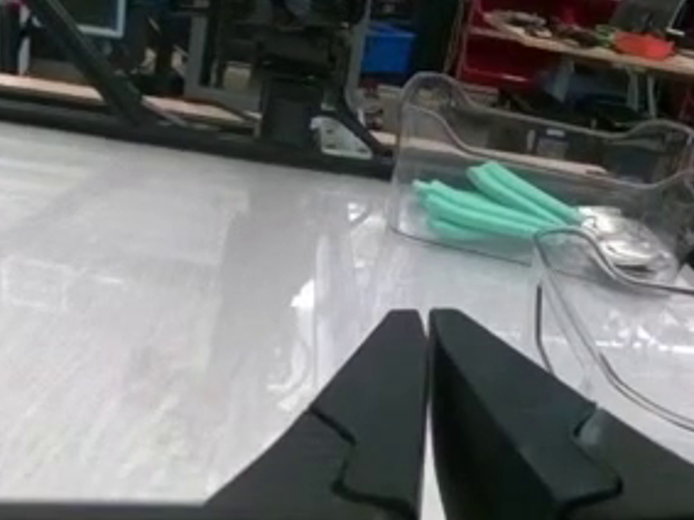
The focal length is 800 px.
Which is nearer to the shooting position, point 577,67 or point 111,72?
point 111,72

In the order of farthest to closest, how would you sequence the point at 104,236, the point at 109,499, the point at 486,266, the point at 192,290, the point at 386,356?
1. the point at 486,266
2. the point at 104,236
3. the point at 192,290
4. the point at 109,499
5. the point at 386,356

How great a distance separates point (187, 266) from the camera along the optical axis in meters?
0.523

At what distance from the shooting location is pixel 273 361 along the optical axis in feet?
1.439

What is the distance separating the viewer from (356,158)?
29.48 inches

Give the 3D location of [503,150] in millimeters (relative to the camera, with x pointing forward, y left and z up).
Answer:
(680, -135, 95)

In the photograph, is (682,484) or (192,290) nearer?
(682,484)

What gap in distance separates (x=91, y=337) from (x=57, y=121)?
1.192 ft

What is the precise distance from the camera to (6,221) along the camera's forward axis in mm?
530

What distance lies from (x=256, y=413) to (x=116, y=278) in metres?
0.149

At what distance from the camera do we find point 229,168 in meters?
0.709

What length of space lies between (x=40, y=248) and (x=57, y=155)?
0.183 meters

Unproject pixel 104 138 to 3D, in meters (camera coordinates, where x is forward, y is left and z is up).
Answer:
(0.723, 0.224, 0.112)

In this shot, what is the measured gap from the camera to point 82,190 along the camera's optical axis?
1.993 feet

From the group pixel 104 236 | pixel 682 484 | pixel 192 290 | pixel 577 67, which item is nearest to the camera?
pixel 682 484

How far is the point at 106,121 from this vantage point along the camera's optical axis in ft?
2.375

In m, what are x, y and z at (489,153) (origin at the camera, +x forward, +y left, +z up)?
(0.678, -0.122, 0.092)

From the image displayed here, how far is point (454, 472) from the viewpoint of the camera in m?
0.091

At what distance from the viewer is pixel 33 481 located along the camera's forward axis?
326 millimetres

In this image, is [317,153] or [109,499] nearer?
[109,499]

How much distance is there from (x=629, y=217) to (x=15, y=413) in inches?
19.80

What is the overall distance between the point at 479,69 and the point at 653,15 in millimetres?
857

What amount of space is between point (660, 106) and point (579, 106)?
0.458 metres
